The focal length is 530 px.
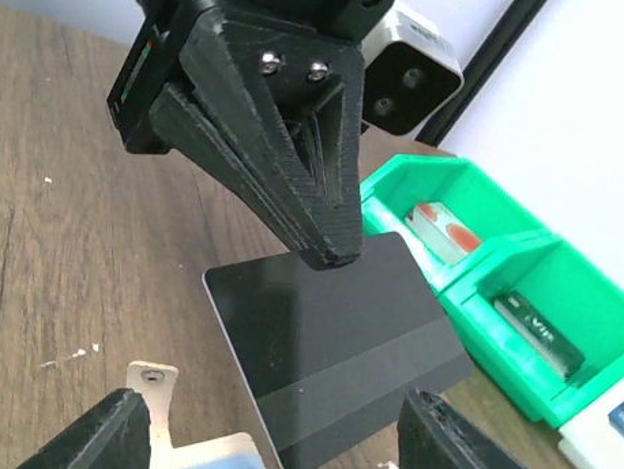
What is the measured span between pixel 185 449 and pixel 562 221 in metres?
0.63

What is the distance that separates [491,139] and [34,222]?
2.316 ft

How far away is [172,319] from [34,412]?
0.318ft

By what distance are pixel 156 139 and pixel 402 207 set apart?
392 mm

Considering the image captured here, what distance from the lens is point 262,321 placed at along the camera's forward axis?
0.448ft

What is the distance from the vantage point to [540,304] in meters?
0.55

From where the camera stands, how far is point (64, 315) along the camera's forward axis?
0.894ft

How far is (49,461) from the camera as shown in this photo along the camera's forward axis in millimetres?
64

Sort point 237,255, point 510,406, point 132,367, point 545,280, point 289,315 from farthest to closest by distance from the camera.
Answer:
point 545,280, point 510,406, point 237,255, point 132,367, point 289,315

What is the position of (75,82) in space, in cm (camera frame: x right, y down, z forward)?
(-21.3, -13.7, 45.9)

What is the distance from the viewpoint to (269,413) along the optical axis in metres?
0.13

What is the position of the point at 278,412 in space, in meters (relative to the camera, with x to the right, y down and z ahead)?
(-0.008, 0.043, 0.127)

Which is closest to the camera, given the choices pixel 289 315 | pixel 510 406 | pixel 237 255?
pixel 289 315

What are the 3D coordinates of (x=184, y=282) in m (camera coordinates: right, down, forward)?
(-0.083, 0.031, 0.338)

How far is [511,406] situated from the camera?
0.42 meters

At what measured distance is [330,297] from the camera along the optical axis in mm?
155

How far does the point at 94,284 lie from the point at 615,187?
2.084 feet

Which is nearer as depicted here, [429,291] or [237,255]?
[429,291]

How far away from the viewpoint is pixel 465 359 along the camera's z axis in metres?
0.18

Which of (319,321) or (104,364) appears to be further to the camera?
(104,364)

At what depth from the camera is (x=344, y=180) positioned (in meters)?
0.17

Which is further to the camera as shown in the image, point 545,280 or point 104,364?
point 545,280

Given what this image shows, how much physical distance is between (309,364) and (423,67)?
139 millimetres
